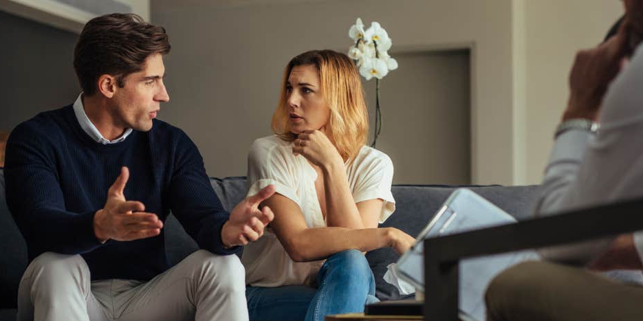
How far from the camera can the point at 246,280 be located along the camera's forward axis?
2.52 m

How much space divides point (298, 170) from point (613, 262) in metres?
1.30

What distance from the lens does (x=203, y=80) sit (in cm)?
791

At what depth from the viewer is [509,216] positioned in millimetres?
1503

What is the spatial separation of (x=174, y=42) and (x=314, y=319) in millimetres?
6227

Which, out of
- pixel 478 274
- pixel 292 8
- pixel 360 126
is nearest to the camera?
pixel 478 274

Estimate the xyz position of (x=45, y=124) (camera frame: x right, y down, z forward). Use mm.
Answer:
(-725, -96, 2220)

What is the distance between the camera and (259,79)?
7765 millimetres

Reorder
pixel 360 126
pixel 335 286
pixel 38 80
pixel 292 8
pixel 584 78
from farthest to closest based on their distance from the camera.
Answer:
pixel 292 8 → pixel 38 80 → pixel 360 126 → pixel 335 286 → pixel 584 78

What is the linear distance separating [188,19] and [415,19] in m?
2.16

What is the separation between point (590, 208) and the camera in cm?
87

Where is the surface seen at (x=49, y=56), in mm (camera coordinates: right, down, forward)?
(-2116, -814, 6598)

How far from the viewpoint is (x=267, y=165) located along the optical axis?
2.55 m

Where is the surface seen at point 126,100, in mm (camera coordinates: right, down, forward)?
(-527, -161, 2286)

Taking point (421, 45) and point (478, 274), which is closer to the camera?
point (478, 274)

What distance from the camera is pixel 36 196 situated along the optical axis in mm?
2034

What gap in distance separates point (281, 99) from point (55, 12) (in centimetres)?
400

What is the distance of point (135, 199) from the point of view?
2.32m

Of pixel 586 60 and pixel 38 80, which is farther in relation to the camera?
pixel 38 80

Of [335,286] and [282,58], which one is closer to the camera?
[335,286]

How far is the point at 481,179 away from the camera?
23.4 ft

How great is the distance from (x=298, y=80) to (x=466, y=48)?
4.82 meters

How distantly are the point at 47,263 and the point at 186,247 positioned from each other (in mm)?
794
